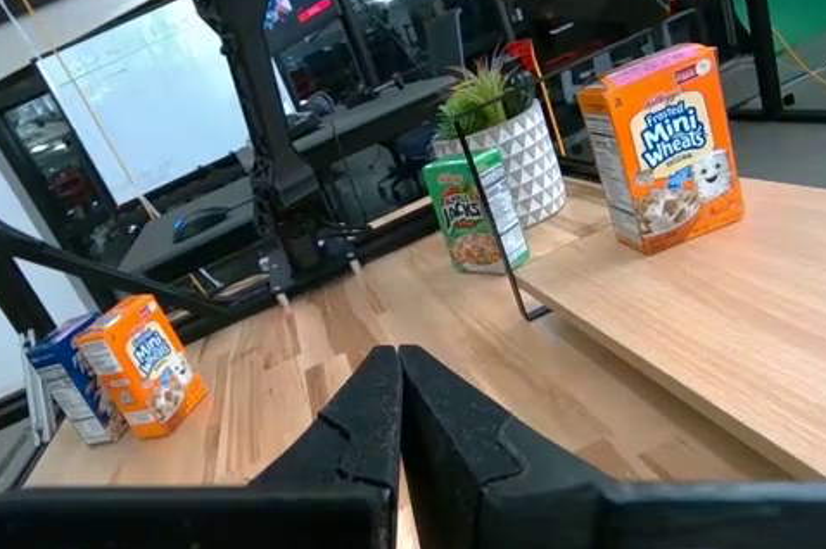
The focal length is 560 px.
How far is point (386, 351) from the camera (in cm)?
10.2
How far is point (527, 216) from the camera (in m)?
0.651
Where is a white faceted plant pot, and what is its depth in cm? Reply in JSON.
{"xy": [521, 135], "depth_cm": 62.0}
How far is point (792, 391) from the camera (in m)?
0.246
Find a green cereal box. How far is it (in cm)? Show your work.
Pixel: (470, 230)
Endpoints: (460, 156), (492, 271)
Size in the image = sqrt((492 - 460)**2 + (271 - 156)**2) = 119 px
Physical size ~ 12.3 cm
Depth = focal length * physical size / size in the image = 560 * 12.3 / 119 = 57.9 cm
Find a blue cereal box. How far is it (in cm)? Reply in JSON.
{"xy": [56, 358], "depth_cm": 54.7}
